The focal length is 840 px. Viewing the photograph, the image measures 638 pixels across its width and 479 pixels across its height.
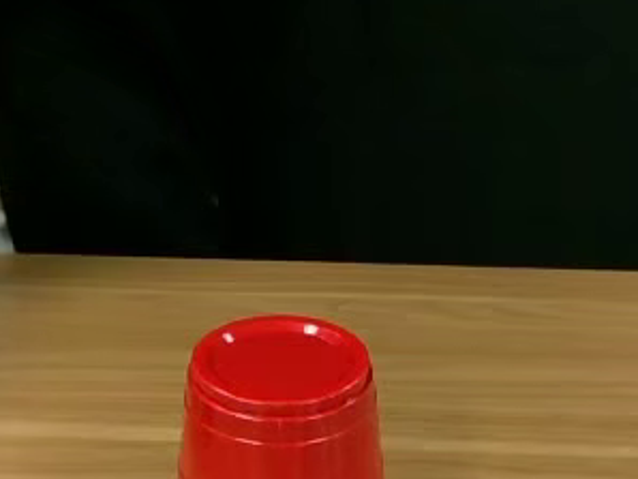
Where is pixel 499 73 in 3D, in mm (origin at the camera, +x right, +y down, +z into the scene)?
(173, -160, 811)

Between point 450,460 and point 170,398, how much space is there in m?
0.157

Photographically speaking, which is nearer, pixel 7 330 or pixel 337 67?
pixel 7 330

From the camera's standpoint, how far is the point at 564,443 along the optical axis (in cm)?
43.4

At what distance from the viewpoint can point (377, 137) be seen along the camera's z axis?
2.643 ft

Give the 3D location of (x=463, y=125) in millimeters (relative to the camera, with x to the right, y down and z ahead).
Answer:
(140, -112, 823)

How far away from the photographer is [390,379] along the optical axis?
0.489 m

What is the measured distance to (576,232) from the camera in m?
0.894

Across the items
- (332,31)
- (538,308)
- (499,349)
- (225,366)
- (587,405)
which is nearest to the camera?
(225,366)

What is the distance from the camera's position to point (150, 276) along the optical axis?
2.023 feet

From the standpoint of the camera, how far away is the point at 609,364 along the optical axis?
0.511m

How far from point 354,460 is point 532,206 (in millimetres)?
643

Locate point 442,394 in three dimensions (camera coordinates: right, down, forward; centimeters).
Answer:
(6.9, 8.8, 47.5)

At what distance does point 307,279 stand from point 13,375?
224mm

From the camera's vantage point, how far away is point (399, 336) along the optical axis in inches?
21.17

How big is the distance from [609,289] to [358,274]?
0.593 feet

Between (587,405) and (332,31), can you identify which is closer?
(587,405)

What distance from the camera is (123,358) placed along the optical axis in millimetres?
506

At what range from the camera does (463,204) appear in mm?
854

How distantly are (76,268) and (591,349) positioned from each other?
372mm

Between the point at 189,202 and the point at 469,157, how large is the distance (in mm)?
295

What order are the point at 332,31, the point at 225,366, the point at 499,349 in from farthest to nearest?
the point at 332,31
the point at 499,349
the point at 225,366

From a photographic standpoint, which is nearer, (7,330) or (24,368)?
(24,368)
